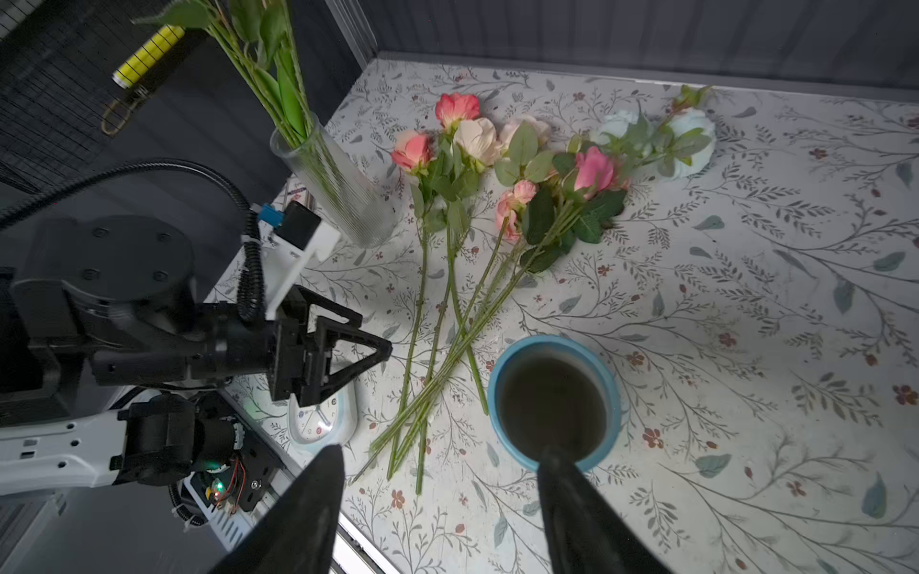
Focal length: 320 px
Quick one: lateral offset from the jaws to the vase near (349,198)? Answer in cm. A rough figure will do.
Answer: 13 centimeters left
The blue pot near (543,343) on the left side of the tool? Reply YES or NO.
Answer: NO
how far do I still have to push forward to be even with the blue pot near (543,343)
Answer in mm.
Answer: ~93 millimeters
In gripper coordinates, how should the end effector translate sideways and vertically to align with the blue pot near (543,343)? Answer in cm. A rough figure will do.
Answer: 6 centimeters right, 3 centimeters down
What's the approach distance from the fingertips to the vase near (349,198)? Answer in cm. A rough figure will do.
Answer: ~40 centimeters
